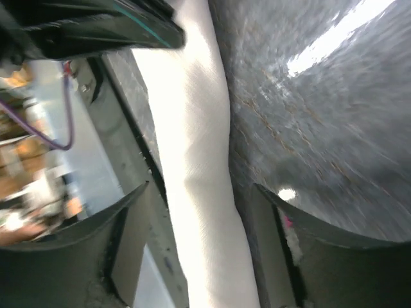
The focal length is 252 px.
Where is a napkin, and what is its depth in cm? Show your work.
Location: (199, 148)
Endpoints: (161, 166), (228, 151)
Apparent size = sqrt((228 - 161)^2 + (166 - 151)^2) = 69 px
Real size: about 4.7 cm
Depth = focal length * real size / apparent size = 252 * 4.7 / 69 = 17.2 cm
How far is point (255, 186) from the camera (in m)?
0.151
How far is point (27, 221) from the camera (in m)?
0.835
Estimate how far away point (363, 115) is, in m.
0.109
